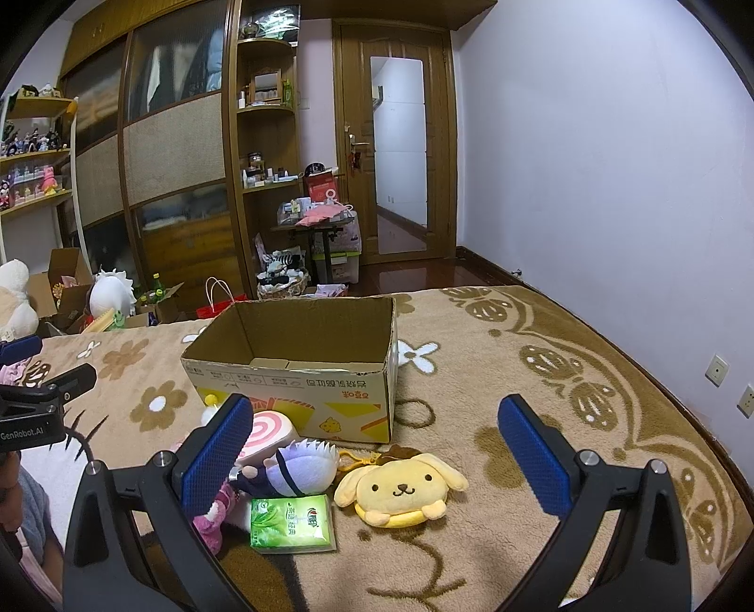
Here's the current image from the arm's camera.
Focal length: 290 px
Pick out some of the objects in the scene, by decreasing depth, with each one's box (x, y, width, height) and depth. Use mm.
1. wooden door: [335, 24, 122, 240], 1892 mm
2. cardboard box: [136, 283, 48, 41], 1109 mm
3. red gift bag: [196, 277, 52, 42], 1001 mm
4. cardboard box: [124, 312, 25, 17], 919 mm
5. cardboard box: [181, 297, 216, 146], 430 mm
6. pink swirl plush: [236, 411, 62, 56], 268 mm
7. purple hair plush doll: [230, 439, 108, 60], 225 mm
8. yellow dog plush: [334, 453, 134, 75], 214 mm
9. green tissue pack: [250, 495, 86, 59], 197 mm

